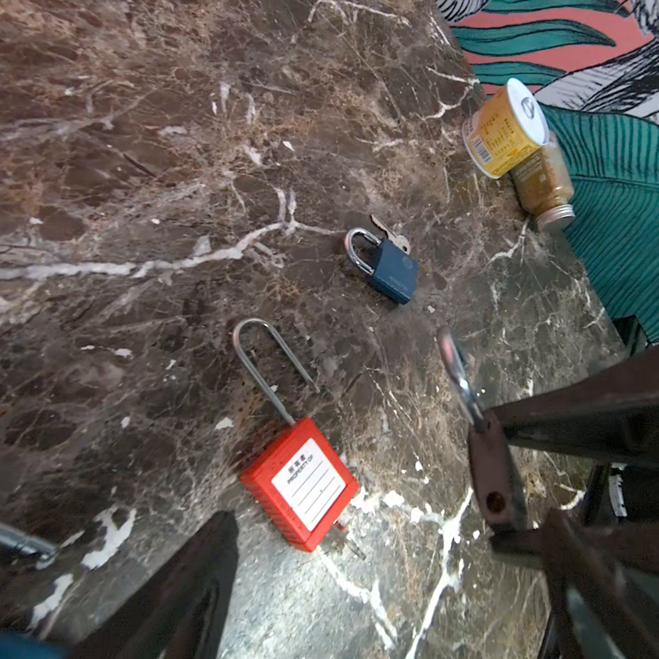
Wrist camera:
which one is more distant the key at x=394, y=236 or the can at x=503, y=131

the can

